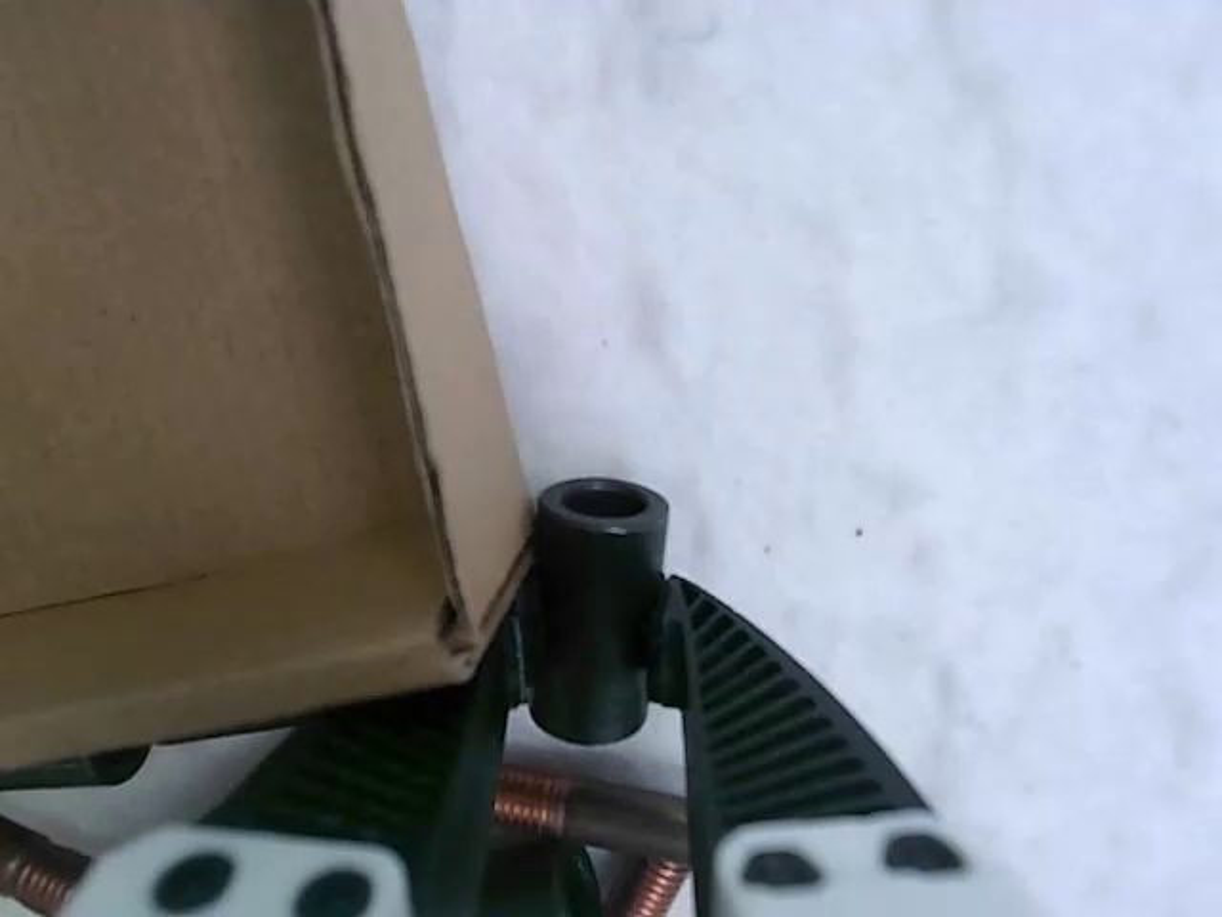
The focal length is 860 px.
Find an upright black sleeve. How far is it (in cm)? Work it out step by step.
Location: (596, 593)
Opposite edges: (576, 745), (606, 479)
Size in the image = sqrt((606 - 576)^2 + (745 - 479)^2) = 268 px
Physical size ≈ 3.8 cm
Distance from the camera = focal length * physical size / size in the image = 860 * 3.8 / 268 = 12.2 cm
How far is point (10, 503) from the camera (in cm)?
12.7
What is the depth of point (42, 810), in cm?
14.7
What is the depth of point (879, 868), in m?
0.073
